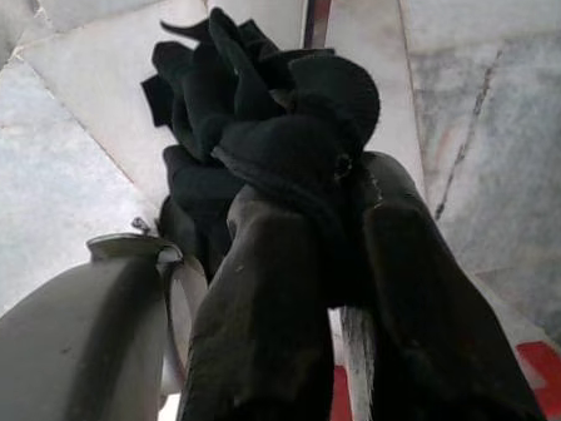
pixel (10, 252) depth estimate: 63.1cm
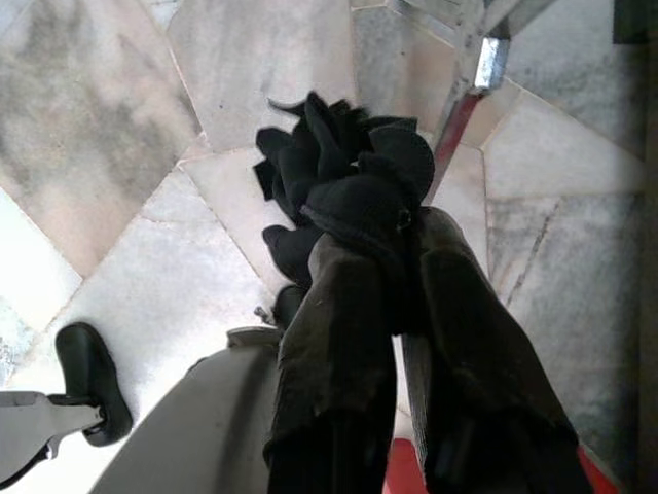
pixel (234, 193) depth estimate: 65.0cm
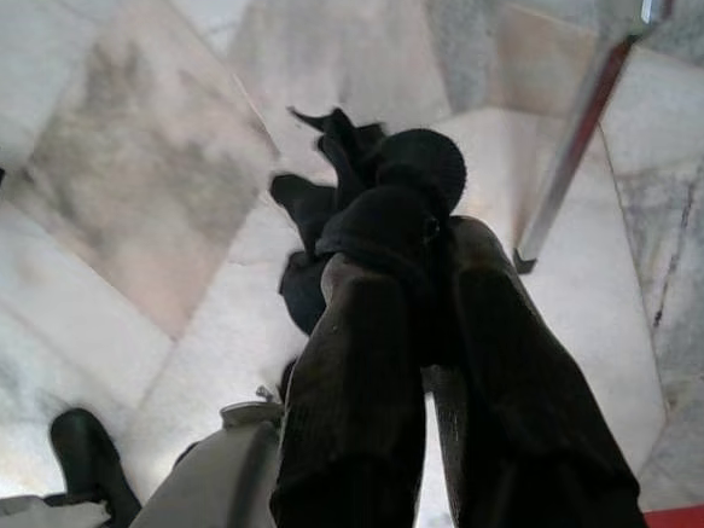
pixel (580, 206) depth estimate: 68.0cm
